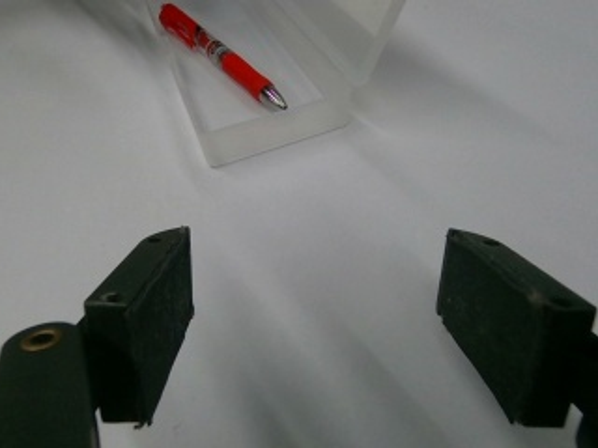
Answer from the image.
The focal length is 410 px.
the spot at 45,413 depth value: 49 mm.
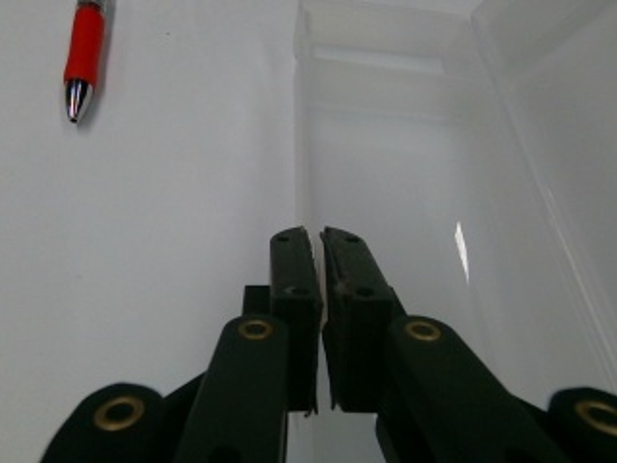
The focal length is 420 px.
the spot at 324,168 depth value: 138 mm.
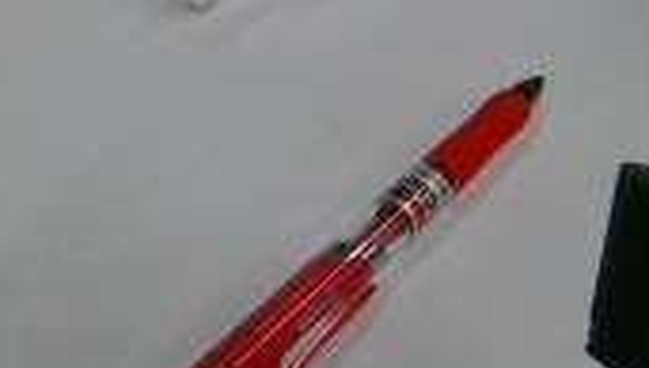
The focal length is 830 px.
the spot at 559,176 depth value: 230 mm.
